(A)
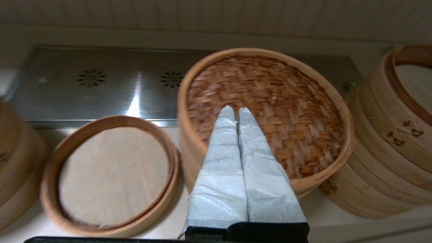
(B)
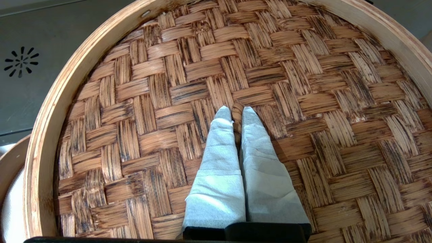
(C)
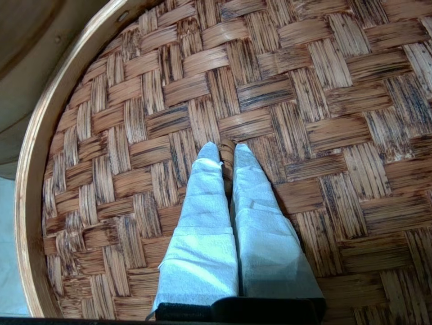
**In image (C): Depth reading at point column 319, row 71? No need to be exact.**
132 mm.

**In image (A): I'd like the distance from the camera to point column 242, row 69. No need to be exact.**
356 mm.

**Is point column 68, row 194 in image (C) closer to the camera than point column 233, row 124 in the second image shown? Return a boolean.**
False

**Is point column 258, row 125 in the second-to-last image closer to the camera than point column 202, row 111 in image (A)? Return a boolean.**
True

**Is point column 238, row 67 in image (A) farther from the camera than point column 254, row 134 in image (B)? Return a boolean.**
True

